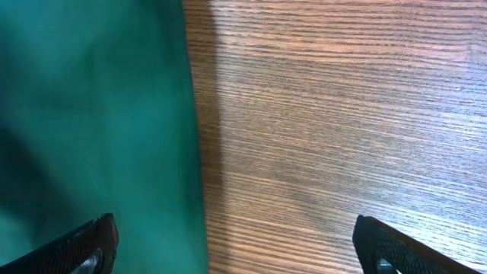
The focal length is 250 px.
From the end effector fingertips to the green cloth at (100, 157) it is 13.2 cm.
